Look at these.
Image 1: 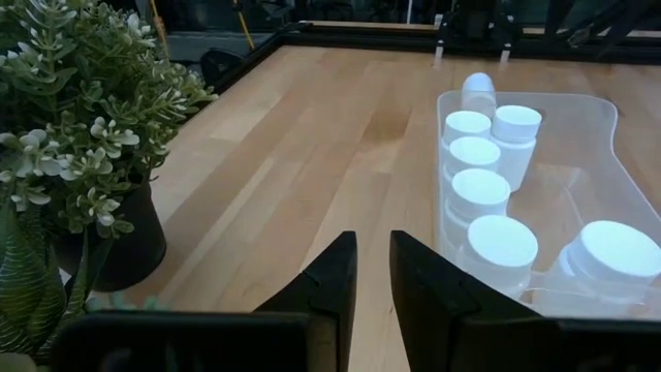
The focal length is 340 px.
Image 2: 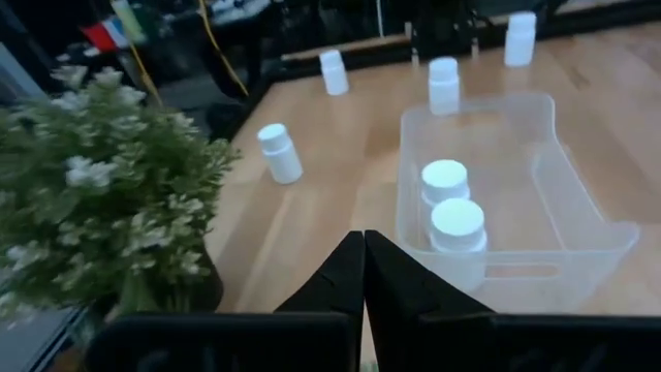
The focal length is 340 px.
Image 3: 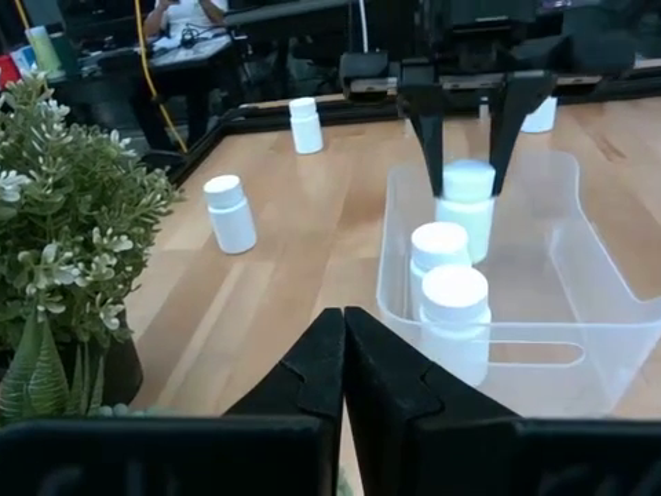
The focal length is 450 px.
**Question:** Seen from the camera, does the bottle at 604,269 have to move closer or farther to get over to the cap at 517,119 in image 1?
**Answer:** Farther

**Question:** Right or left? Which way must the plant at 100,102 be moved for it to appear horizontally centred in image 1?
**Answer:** Right

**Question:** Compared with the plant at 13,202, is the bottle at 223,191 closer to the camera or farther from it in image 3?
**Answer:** Farther

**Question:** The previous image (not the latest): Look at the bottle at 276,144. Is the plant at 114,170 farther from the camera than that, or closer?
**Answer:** Closer

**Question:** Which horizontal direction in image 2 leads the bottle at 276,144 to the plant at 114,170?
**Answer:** Left

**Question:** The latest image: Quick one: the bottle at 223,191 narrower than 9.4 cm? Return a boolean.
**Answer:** True

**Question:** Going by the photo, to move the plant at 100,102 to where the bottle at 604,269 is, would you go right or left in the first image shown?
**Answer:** Right

